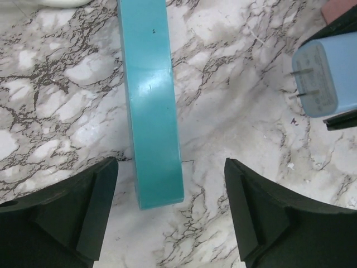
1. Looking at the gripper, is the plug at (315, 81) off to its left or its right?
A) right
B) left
A) right
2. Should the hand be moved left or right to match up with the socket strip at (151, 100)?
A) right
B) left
B) left
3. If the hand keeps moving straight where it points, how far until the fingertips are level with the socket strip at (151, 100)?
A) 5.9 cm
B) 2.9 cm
B) 2.9 cm
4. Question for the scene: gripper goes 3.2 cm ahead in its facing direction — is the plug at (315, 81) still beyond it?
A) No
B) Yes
A) No
